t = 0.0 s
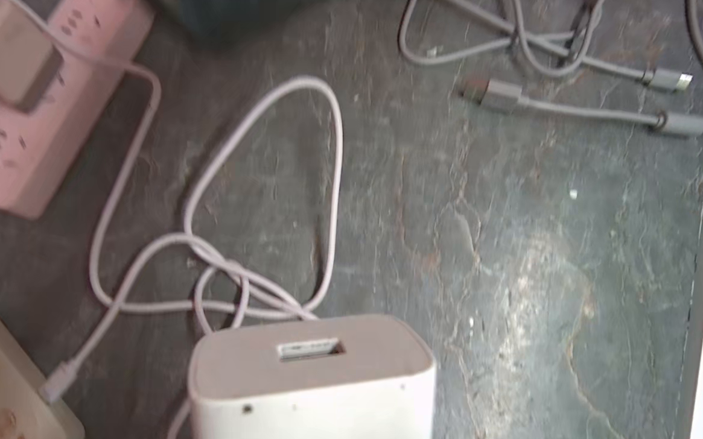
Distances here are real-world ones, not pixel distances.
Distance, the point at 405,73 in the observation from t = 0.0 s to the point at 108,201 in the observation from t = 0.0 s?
209 millimeters
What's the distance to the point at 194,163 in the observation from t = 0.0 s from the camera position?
255 millimeters
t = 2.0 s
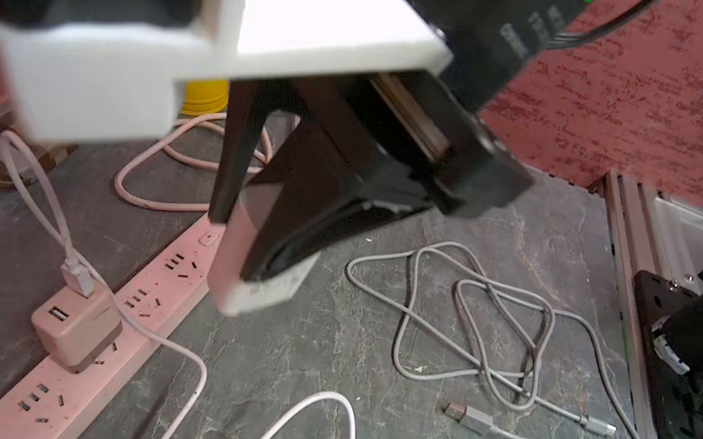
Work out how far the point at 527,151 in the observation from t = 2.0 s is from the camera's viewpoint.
695 millimeters
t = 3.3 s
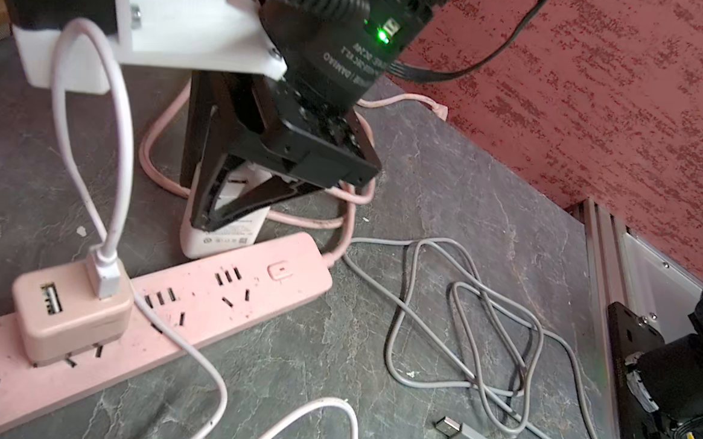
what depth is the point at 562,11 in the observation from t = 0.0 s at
310 millimeters
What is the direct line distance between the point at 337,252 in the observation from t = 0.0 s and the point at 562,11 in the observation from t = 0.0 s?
228 millimeters
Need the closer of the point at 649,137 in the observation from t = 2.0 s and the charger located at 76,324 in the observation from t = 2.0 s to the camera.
the charger located at 76,324 in the observation from t = 2.0 s
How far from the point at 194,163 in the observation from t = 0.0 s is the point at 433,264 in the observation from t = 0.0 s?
161 millimeters
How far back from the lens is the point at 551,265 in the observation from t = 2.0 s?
485 millimeters
